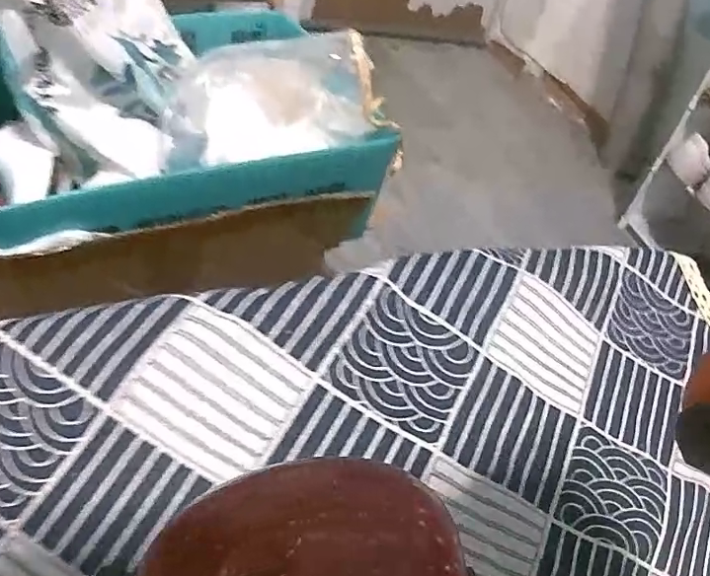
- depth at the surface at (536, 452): 32.6 centimeters.
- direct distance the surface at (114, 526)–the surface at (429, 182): 102.6 centimeters.
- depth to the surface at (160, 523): 24.0 centimeters.
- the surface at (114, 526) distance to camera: 23.2 centimeters.
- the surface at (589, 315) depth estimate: 39.6 centimeters.
